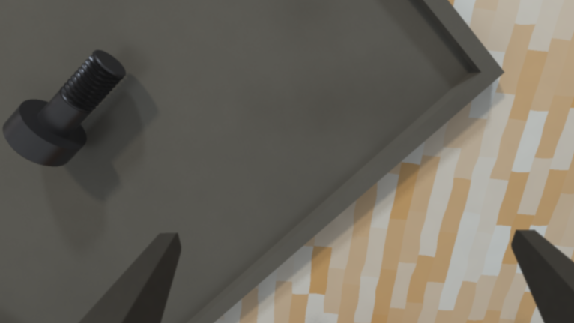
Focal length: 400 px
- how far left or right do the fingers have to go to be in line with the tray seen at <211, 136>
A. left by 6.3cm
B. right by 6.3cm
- A
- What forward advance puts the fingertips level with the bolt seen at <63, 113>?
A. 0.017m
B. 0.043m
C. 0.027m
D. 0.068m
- D
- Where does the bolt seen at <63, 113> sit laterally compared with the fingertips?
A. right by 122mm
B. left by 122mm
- B
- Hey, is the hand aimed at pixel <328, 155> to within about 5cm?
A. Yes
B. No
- A
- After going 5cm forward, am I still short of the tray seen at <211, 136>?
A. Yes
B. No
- A
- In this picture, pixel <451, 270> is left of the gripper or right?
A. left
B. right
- B
